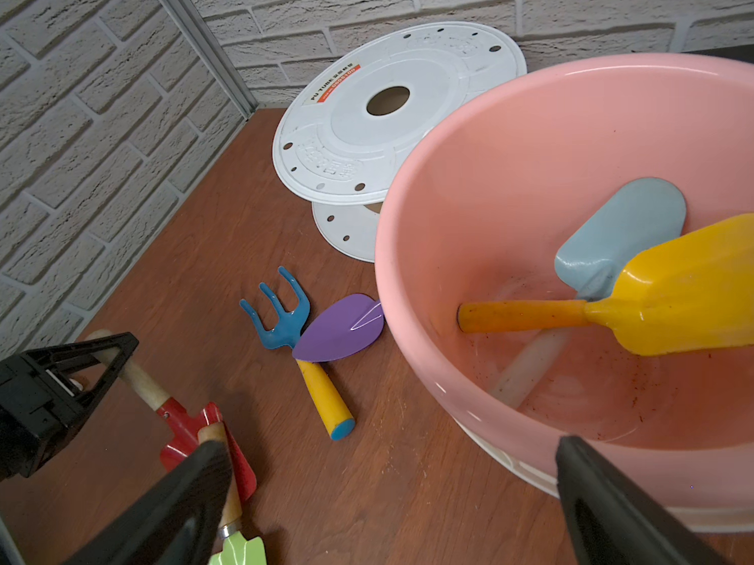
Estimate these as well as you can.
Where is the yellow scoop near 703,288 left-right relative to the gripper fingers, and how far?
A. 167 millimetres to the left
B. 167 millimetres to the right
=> B. 167 millimetres to the right
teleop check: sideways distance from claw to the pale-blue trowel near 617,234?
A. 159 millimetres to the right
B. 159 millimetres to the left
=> A. 159 millimetres to the right
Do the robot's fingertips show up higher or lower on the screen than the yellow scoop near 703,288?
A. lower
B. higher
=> A. lower
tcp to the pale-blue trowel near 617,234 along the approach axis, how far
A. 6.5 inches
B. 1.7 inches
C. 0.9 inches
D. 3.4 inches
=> A. 6.5 inches
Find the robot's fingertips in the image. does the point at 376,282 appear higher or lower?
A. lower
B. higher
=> B. higher
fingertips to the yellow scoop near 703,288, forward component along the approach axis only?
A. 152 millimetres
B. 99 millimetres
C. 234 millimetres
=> B. 99 millimetres
